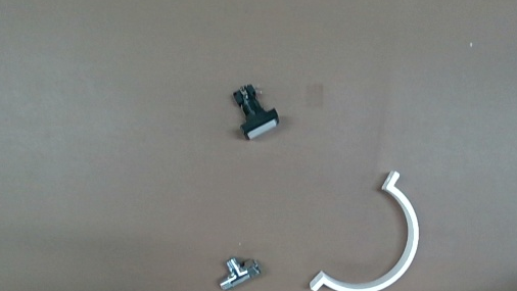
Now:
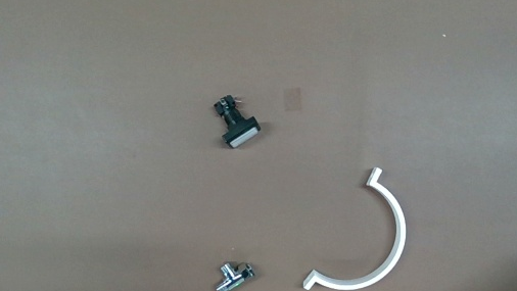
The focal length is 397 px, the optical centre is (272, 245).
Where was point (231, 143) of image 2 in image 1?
[248, 134]
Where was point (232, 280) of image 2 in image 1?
[237, 276]
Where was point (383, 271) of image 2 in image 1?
[392, 277]
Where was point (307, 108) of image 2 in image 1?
[328, 105]
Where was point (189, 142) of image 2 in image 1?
[204, 130]
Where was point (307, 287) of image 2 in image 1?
[314, 288]
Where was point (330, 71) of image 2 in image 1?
[355, 70]
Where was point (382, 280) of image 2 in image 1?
[390, 286]
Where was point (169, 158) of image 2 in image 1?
[181, 145]
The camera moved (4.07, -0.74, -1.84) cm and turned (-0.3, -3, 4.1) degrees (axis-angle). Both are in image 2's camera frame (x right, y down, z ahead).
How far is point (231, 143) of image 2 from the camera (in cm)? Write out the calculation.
Match in image 1: (248, 134)
Lens distortion: small
Corrected for the turn = (248, 134) rotated by (0.3, 3, -4.1) degrees = (261, 133)
Disparity in x = 261 - 231 = 30 px
Pixels from centre = 261 - 272 = -11 px
Depth = (focal length · move right - pixels from centre · move ahead) / disparity = (397 · 4.07 - (-11) · (-1.84)) / 30 = (1615.79 - 20.24) / 30 = 1595.55 / 30 = 53.2 cm
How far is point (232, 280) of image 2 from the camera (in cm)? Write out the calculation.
Match in image 1: (237, 276)
Lens distortion: small
Corrected for the turn = (237, 276) rotated by (0.3, 3, -4.1) degrees = (260, 275)
Disparity in x = 260 - 232 = 28 px
Pixels from centre = 260 - 272 = -12 px
Depth = (focal length · move right - pixels from centre · move ahead) / disparity = (397 · 4.07 - (-12) · (-1.84)) / 28 = (1615.79 - 22.08) / 28 = 1593.71 / 28 = 56.9 cm
